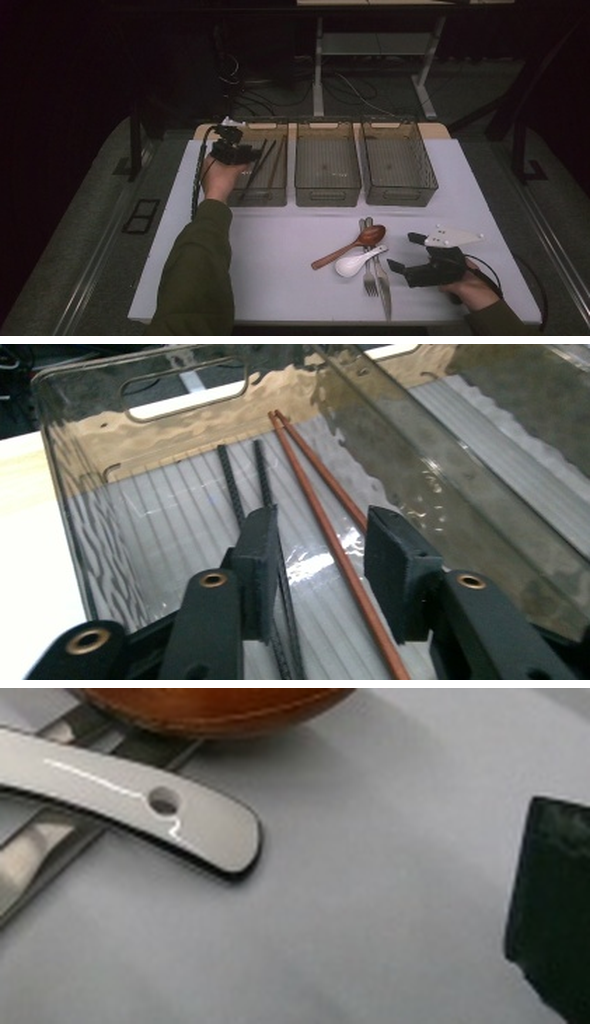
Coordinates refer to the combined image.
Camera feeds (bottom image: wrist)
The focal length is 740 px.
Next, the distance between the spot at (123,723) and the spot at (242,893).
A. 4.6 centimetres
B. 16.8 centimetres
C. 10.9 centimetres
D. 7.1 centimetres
A

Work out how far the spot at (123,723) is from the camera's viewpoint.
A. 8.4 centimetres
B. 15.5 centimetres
B

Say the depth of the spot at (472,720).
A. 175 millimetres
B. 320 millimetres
A

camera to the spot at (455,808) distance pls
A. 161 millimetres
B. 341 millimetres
A

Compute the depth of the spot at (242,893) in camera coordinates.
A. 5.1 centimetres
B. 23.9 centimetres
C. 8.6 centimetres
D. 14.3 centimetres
D

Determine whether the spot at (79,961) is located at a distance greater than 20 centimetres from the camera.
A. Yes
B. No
B

